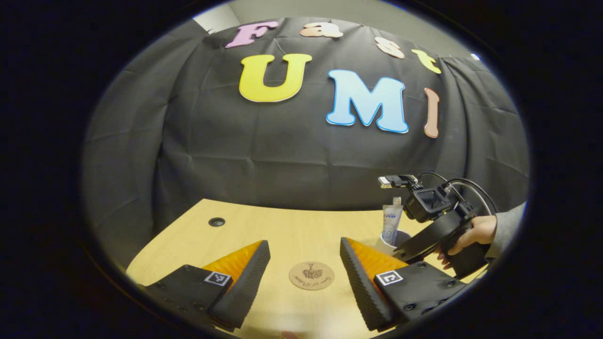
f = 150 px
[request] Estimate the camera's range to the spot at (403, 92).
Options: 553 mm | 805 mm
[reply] 553 mm
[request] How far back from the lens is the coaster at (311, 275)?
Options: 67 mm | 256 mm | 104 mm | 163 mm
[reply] 256 mm
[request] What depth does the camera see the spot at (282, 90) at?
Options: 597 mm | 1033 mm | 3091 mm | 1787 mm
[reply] 597 mm
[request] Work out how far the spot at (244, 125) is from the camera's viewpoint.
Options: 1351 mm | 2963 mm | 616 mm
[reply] 616 mm
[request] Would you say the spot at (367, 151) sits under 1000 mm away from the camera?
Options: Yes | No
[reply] Yes
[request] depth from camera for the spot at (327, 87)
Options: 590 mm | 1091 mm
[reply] 590 mm
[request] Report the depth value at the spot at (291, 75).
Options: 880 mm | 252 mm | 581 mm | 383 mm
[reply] 581 mm
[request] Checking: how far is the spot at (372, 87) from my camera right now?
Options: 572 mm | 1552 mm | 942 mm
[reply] 572 mm
